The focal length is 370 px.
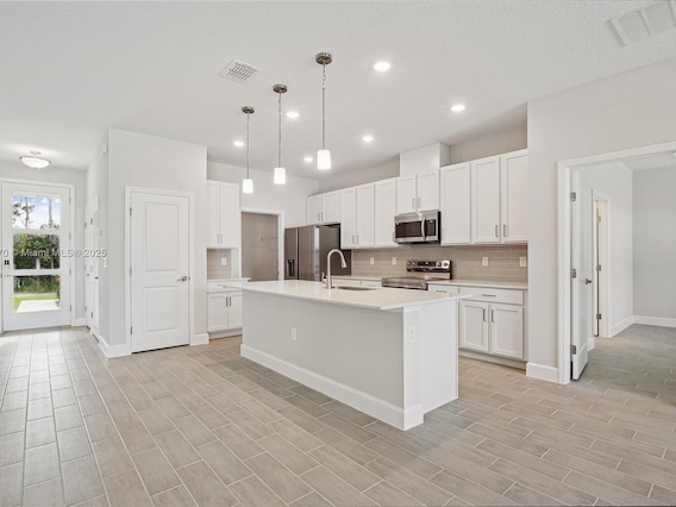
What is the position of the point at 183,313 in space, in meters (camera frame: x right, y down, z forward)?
(-2.13, 0.83, 5.06)

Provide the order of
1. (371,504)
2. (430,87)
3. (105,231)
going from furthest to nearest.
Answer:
(105,231) → (430,87) → (371,504)

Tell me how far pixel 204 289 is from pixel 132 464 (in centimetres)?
332

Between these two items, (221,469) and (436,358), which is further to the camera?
(436,358)

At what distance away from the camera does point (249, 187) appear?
406 cm

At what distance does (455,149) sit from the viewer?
529 cm

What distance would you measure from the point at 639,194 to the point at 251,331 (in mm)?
7033

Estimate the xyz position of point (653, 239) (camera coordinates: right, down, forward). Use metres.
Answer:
(5.46, -0.24, 6.41)

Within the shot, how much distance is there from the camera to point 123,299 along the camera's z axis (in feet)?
15.1

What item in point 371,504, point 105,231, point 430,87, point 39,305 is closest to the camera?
point 371,504

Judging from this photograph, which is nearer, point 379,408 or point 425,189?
point 379,408

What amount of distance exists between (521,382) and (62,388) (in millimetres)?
4369

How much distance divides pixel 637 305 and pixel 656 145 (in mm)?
4828

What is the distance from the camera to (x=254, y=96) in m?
3.65

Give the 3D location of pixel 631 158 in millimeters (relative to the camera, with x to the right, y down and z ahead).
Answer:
(2507, -809, 3172)

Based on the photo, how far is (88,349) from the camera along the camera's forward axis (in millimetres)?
4896

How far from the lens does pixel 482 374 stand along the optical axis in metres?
3.84

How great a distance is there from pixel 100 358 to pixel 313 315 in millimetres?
2924

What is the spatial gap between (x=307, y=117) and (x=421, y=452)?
11.4 ft

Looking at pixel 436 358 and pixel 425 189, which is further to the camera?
pixel 425 189

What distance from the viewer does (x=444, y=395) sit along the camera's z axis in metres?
3.04

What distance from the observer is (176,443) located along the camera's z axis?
242cm

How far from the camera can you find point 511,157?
4.28 metres
